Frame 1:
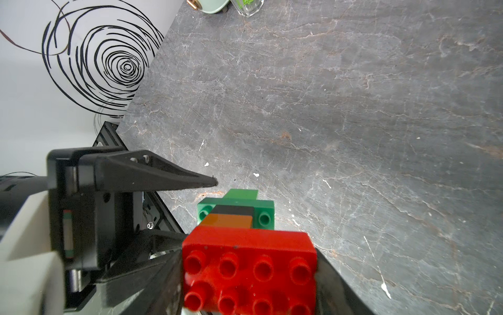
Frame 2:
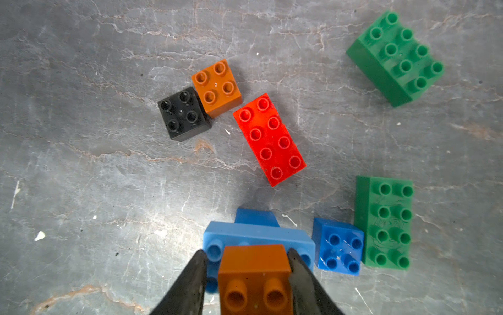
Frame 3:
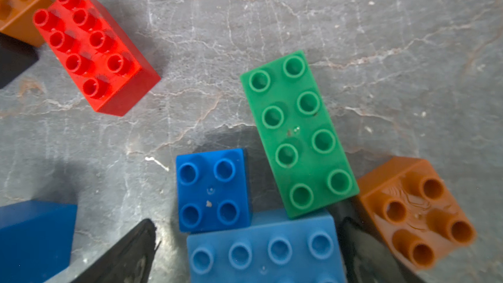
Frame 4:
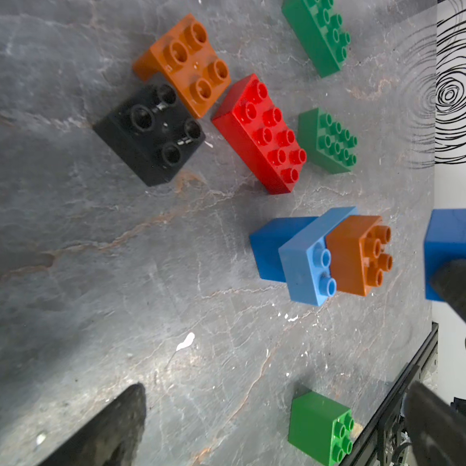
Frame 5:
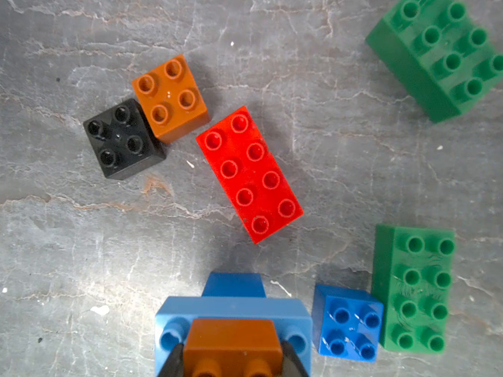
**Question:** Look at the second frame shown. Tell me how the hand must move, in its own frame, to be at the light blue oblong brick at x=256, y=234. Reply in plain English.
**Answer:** The fingertips will meet the light blue oblong brick at x=256, y=234 after a gripper-frame move of 0.5 cm to the right, 0.2 cm up and 1.2 cm forward.

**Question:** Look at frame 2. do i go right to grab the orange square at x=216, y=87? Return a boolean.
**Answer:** false

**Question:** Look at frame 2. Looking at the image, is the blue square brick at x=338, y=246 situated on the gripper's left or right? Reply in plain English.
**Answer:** The blue square brick at x=338, y=246 lies to the gripper's right.

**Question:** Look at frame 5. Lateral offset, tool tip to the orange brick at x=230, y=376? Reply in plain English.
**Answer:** The lateral shift required before the jaws line up with the orange brick at x=230, y=376 is 0.1 cm to the left.

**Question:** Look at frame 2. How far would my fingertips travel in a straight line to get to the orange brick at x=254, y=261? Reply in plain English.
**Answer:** The distance separating the orange brick at x=254, y=261 from the fingertips is 1.5 cm.

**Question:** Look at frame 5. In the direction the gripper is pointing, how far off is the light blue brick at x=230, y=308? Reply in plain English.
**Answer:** The forward distance from the fingertips along the approach axis to the light blue brick at x=230, y=308 is 1.7 cm.

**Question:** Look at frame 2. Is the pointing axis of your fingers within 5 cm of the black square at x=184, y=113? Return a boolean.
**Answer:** false

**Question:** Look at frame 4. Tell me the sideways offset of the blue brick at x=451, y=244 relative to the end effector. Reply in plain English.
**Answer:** To be in line with the blue brick at x=451, y=244, the fingertips should slide 7.6 cm to the right.

